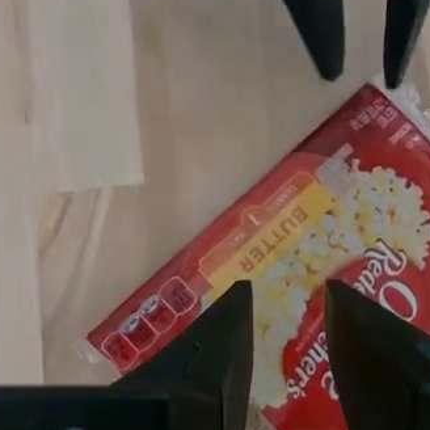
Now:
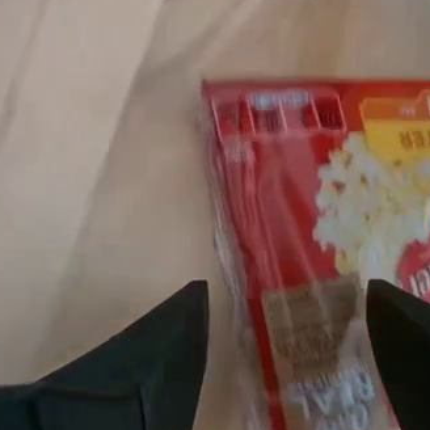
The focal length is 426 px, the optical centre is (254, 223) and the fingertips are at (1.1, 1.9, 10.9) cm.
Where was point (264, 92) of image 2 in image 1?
[128, 318]
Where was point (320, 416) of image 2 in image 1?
out of view
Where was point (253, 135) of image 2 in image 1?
[138, 352]
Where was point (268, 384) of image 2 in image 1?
out of view
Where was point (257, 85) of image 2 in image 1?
[121, 316]
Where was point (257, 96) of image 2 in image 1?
[125, 324]
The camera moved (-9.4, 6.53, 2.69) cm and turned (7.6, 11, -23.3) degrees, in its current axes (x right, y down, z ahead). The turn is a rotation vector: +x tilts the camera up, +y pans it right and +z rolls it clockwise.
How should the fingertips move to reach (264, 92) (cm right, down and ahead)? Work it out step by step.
Same point in image 1: (128, 318)
Lens distortion: small
Corrected for the turn = (128, 318) rotated by (-7.6, -11, 23.3) degrees = (-15, 306)
Disparity in x = -15 - 264 = -279 px
Pixels from centre = -15 - 254 = -269 px
Depth = (focal length * move right - pixels from centre * move ahead) / disparity = (426 * (-9.4) - (-269) * 2.69) / (-279) = (-4004.4 - (-723.61)) / (-279) = -3280.79 / (-279) = 11.8 cm
Right of the camera = (x - centre x) * depth / focal length = (264 - 254) * 11.8 / 426 = 0.3 cm
Down from the camera = (y - centre y) * depth / focal length = (92 - 223) * 11.8 / 426 = -3.6 cm
From the fingertips = (right, down, depth) - fingertips = (0.3, -3.6, 11.8) - (1.1, 1.9, 10.9) = (-0.8, -5.5, 0.9) cm
Would closing now pinch that exact spot? no
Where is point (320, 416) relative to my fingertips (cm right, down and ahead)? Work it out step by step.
Same point in image 1: out of view, so can't triangulate
Depth ~ 10.2 cm
Right of the camera = (x - centre x) * depth / focal length = (320 - 254) * 10.2 / 426 = 1.6 cm
Down from the camera = (y - centre y) * depth / focal length = (416 - 223) * 10.2 / 426 = 4.6 cm
From the fingertips = (right, down, depth) - fingertips = (1.6, 4.6, 10.2) - (1.1, 1.9, 10.9) = (0.5, 2.7, -0.7) cm
Would closing now pinch that exact spot? no
